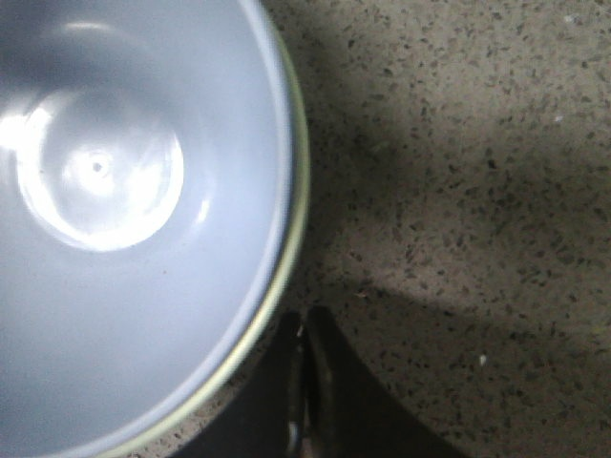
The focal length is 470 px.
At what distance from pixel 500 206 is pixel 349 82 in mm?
62

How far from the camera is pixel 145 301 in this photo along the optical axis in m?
0.14

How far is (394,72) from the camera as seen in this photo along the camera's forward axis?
154 millimetres

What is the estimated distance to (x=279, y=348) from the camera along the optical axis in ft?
0.30

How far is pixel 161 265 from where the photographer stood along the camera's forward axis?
14.7cm

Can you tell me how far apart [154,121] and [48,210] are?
0.05 meters

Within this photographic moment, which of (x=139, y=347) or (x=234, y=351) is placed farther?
(x=139, y=347)

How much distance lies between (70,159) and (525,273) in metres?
0.15

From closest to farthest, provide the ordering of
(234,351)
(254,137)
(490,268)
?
(234,351), (254,137), (490,268)

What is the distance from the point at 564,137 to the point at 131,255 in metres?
0.14

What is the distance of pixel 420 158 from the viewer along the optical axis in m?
0.15

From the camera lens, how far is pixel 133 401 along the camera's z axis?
11.1cm

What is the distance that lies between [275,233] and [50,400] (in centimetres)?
7.8

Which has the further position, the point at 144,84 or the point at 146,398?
the point at 144,84

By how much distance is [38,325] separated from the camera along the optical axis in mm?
141

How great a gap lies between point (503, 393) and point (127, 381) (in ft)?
0.34

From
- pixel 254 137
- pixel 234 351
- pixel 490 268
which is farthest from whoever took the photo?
pixel 490 268

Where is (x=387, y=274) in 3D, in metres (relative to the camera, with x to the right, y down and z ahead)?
(0.026, 0.017, 0.145)

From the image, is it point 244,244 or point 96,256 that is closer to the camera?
point 244,244

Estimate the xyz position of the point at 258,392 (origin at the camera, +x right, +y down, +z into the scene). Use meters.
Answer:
(-0.007, 0.029, 0.078)

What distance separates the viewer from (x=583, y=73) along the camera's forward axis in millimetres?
140

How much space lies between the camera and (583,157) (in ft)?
0.45

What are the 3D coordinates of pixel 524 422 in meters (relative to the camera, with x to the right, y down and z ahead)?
(0.061, 0.056, 0.131)
